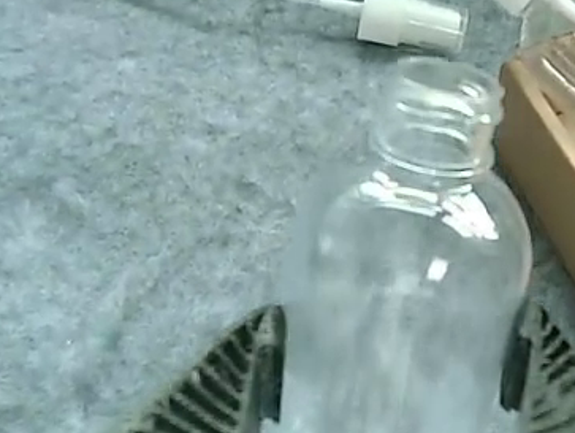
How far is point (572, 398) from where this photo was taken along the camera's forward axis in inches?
3.88

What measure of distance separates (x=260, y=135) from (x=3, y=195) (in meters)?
0.09

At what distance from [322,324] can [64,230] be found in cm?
15.1

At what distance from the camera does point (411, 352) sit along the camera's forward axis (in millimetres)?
120

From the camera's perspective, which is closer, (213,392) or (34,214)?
(213,392)

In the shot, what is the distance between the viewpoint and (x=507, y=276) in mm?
118

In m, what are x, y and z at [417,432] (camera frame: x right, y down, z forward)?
(0.023, 0.038, 0.127)

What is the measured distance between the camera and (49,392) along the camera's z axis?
0.734 ft

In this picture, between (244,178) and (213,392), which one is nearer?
(213,392)

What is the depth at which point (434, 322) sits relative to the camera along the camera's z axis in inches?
4.62

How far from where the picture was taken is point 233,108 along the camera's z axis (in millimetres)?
275

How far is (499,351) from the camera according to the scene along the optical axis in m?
0.12

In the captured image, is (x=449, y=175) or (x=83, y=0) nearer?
(x=449, y=175)

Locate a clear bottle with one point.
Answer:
(403,268)

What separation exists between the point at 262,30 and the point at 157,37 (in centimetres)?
4.1

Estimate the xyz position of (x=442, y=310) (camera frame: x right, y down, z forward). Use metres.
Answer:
(0.025, 0.016, 0.116)

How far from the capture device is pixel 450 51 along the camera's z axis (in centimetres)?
28.5

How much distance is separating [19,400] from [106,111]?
0.11 m
